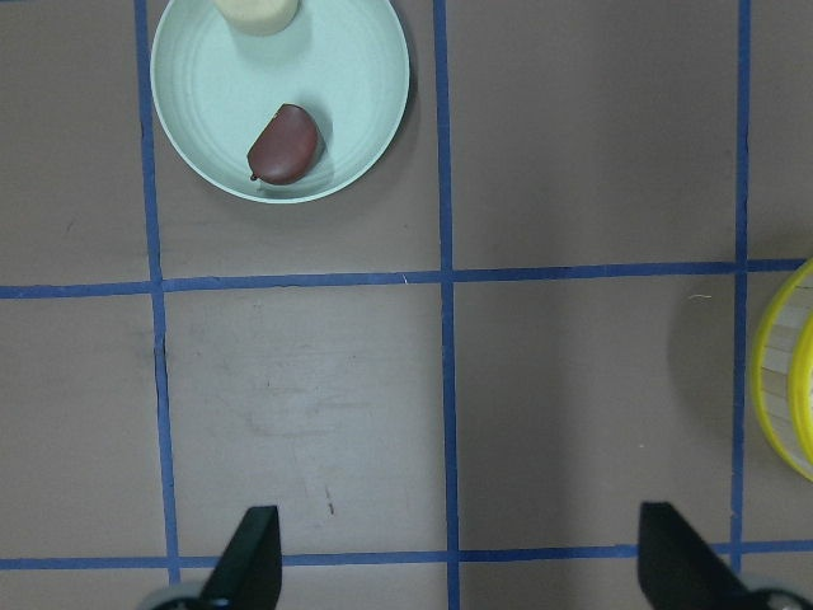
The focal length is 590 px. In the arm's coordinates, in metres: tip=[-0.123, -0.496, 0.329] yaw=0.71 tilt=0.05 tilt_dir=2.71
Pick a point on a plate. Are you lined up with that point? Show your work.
Plate: pixel (370, 76)
Going straight down, the gripper lands at: (433, 352)
Gap right in the picture ≈ -0.048 m
Gap up in the picture ≈ 0.223 m
Picture right, in the arm's axes = (cos(yaw), sin(yaw)) = (cos(0.71), sin(0.71)) = (0.758, 0.652)
Picture up, in the arm's axes = (-sin(yaw), cos(yaw)) = (-0.652, 0.758)
Move = gap right · picture right + gap up · picture up = -0.048 · (0.758, 0.652) + 0.223 · (-0.652, 0.758) = (-0.182, 0.138) m
Target = tip + move = (-0.123, -0.496) + (-0.182, 0.138) = (-0.305, -0.358) m
Length of the move = √((-0.182)² + 0.138²) = 0.228 m
Lined up (within 0.02 m)? 0.228 ≥ 0.02, so no
